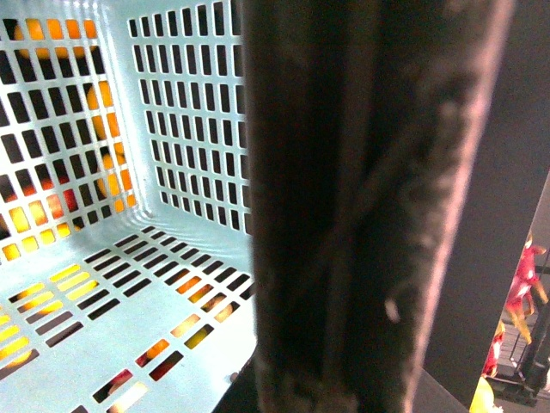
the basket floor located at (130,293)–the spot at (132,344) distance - 52 millimetres
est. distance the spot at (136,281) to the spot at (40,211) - 100 millimetres
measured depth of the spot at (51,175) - 285 millimetres
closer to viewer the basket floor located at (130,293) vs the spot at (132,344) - the spot at (132,344)
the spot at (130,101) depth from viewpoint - 319 millimetres
